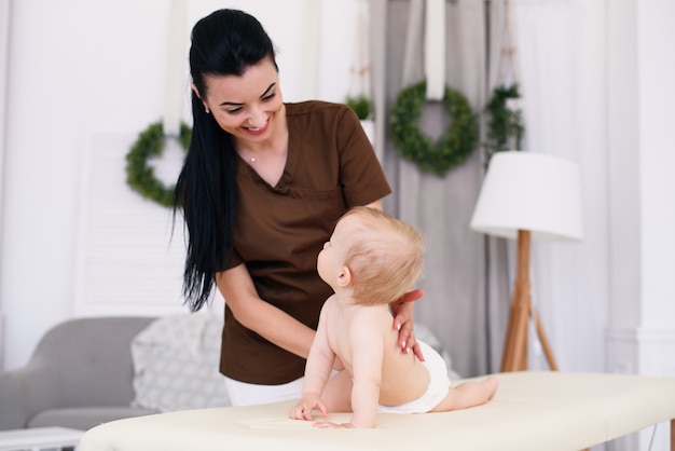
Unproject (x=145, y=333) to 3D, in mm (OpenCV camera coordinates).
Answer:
(-864, 486, 3861)

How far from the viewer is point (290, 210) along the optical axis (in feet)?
5.57

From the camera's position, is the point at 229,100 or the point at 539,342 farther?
the point at 539,342

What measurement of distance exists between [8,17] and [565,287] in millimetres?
2943

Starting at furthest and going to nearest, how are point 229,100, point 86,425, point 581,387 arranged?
point 86,425 > point 581,387 > point 229,100

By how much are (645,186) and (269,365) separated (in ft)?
7.57

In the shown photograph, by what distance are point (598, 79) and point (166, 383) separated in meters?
2.42

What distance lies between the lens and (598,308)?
155 inches

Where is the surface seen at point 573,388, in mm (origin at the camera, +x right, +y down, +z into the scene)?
(518, 359, 1892)

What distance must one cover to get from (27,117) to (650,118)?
9.47 feet

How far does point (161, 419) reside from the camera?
4.21ft

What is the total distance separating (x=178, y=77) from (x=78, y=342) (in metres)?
1.31

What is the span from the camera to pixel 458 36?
397 centimetres

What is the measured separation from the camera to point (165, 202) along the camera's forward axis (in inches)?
160

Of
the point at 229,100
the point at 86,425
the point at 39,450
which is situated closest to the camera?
the point at 229,100

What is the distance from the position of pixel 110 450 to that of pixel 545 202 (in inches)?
95.7

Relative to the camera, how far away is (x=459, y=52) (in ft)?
13.0

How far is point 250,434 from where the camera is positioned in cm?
116

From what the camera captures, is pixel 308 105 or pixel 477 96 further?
pixel 477 96

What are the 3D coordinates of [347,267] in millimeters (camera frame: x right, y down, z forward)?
(17, 67, 1396)

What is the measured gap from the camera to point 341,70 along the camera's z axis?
161 inches

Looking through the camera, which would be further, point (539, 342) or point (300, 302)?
point (539, 342)

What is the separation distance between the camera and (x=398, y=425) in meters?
1.31
